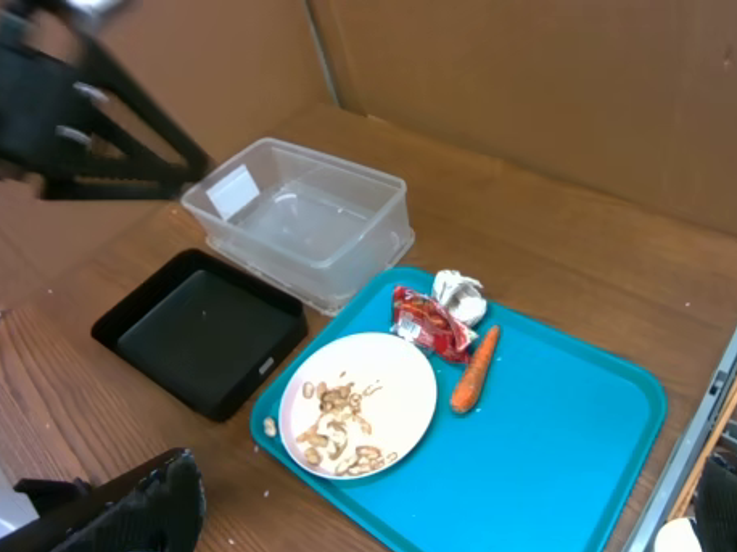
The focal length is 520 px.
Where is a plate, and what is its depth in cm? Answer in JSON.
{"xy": [372, 362], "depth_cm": 64.9}
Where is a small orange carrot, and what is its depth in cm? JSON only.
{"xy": [472, 383], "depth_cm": 59.1}
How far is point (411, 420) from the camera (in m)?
0.59
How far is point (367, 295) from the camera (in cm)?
72.6
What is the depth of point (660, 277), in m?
0.69
